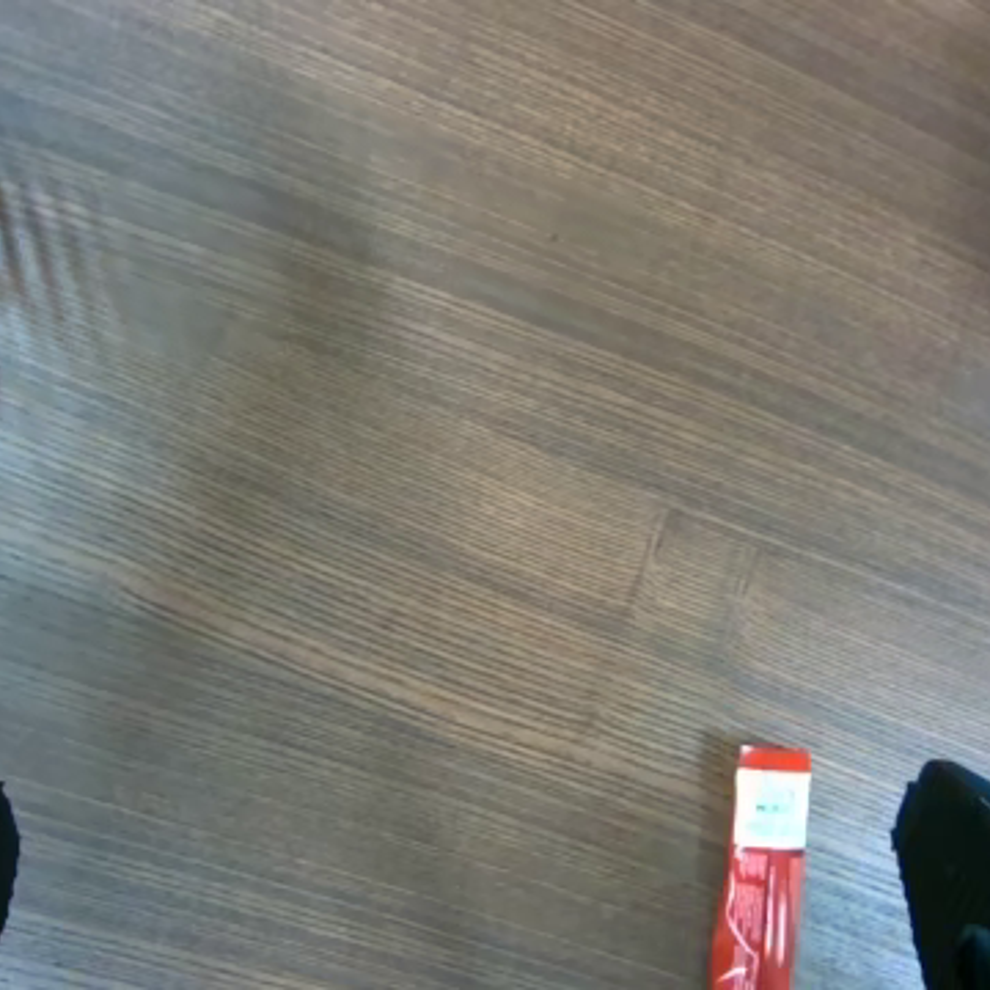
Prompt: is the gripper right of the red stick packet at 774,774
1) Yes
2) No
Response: 2

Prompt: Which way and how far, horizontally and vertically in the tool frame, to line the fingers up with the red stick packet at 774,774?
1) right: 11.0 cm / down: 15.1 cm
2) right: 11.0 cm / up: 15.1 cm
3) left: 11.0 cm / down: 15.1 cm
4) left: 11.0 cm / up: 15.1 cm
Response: 1

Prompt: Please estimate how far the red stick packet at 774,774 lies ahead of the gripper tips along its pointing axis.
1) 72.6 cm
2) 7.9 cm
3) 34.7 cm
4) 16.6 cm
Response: 4

